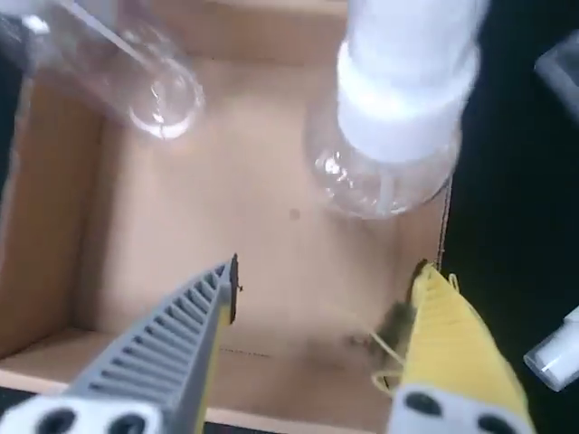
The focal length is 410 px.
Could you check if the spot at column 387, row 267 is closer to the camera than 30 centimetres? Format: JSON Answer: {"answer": true}
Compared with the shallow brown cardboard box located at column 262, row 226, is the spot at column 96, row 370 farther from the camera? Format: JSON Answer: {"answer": false}
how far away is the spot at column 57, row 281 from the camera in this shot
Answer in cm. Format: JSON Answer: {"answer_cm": 18.6}
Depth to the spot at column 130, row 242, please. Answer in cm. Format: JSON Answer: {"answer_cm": 20.3}
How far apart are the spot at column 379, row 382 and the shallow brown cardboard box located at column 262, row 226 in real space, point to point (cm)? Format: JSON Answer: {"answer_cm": 8.7}
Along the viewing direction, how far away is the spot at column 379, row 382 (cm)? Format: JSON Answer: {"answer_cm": 17.9}
